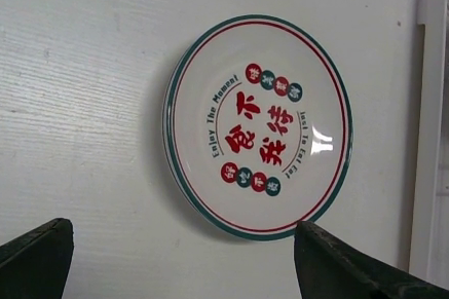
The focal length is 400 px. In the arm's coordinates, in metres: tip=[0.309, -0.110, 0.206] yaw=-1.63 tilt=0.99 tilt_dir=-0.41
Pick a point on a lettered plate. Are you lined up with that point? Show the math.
Lettered plate: pixel (257, 115)
Spot straight below the gripper: (78, 207)
Offset right in the image ≈ 0.157 m
Offset up in the image ≈ 0.082 m
Image right, in the arm's axes = (cos(yaw), sin(yaw)) = (cos(-1.63), sin(-1.63)) = (-0.059, -0.998)
Image up, in the arm's axes = (-sin(yaw), cos(yaw)) = (0.998, -0.059)
Move = offset right * image right + offset up * image up = 0.157 * (-0.059, -0.998) + 0.082 * (0.998, -0.059) = (0.073, -0.162) m
Target = tip + move = (0.309, -0.110) + (0.073, -0.162) = (0.382, -0.272) m
Length of the move = sqrt(0.073^2 + (-0.162)^2) = 0.178 m
Lined up (within 0.02 m)? 0.178 >= 0.02, so no
